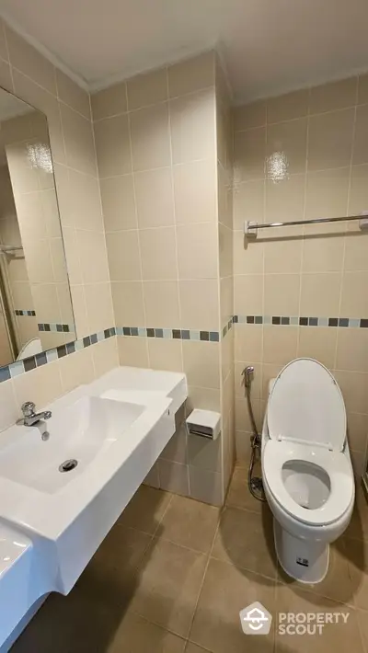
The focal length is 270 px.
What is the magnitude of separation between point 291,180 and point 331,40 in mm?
530

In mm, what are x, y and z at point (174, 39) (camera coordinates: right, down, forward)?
(-39, -1159, 1097)

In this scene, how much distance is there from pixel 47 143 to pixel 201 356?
1.18 m

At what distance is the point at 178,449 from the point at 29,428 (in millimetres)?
878

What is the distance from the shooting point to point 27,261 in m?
1.12

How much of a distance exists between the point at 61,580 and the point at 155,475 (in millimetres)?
1172

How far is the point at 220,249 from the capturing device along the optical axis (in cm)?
132

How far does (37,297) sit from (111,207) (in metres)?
0.63

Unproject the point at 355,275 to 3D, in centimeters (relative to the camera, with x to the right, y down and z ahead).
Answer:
(92, -27, 146)

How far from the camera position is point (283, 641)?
1031 mm

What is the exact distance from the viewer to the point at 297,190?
1478 mm

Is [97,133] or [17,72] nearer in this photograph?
[17,72]

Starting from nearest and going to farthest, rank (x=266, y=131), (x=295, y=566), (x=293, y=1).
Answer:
(x=293, y=1) → (x=295, y=566) → (x=266, y=131)

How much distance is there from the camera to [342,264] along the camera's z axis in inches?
57.7

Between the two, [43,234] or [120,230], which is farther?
[120,230]

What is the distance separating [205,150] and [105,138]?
547mm

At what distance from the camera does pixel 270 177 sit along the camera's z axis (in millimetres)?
1512

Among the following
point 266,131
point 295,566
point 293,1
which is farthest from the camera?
point 266,131

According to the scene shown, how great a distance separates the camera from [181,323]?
1.43 metres

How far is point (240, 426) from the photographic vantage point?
1.89 meters

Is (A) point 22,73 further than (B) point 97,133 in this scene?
No

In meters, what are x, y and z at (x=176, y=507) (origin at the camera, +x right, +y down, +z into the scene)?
(-0.05, 1.08, 1.62)

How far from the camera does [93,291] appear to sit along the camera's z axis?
1.43m
